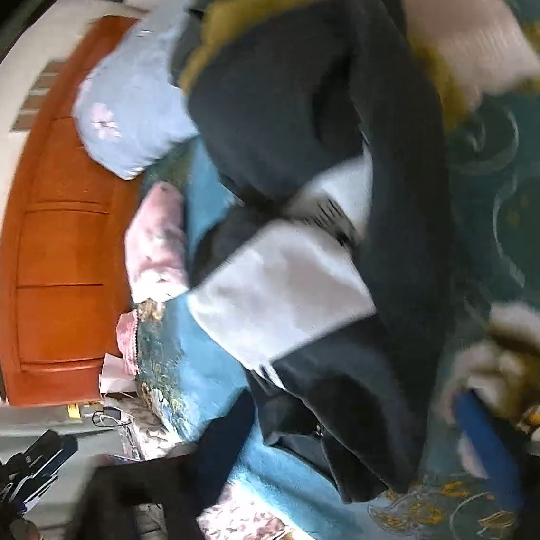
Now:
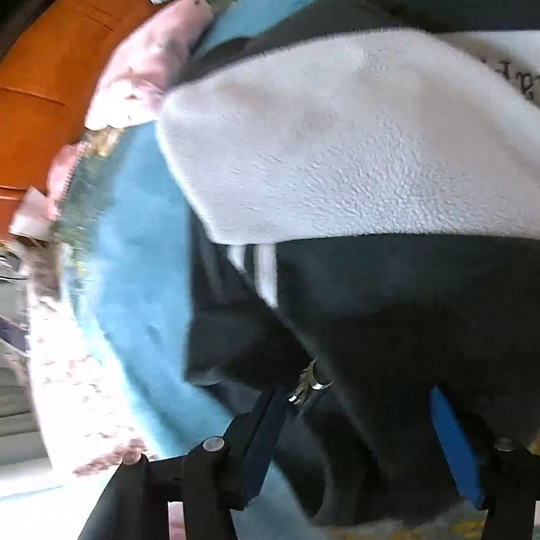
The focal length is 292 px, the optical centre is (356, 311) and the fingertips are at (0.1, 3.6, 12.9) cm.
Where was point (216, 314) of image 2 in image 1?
[268, 402]
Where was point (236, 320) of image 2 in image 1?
[277, 401]
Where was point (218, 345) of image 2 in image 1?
[273, 418]
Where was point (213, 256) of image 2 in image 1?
[254, 374]
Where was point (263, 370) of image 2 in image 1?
[301, 422]
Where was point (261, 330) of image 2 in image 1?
[290, 401]
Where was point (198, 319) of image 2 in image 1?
[261, 409]
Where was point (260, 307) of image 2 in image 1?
[282, 393]
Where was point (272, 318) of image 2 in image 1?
[289, 397]
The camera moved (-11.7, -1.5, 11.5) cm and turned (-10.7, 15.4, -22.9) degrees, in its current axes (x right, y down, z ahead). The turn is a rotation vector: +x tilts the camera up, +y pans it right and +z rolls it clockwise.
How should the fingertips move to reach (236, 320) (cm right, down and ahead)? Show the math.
Match in image 1: (277, 401)
Lens distortion: too large to triangulate
Estimated depth ≈ 15.2 cm
Right of the camera ≈ -6.6 cm
Down from the camera ≈ 0.5 cm
From the fingertips = (right, down, depth) - fingertips = (-6.6, 0.5, 15.2) - (0.1, 3.6, 12.9) = (-6.7, -3.1, 2.3) cm
Between the fingers? no
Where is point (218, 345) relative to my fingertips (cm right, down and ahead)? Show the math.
Match in image 1: (273, 418)
Lens distortion: too large to triangulate
Estimated depth ≈ 15.2 cm
Right of the camera ≈ -7.8 cm
Down from the camera ≈ 1.9 cm
From the fingertips = (right, down, depth) - fingertips = (-7.8, 1.9, 15.2) - (0.1, 3.6, 12.9) = (-7.9, -1.7, 2.3) cm
Between the fingers? no
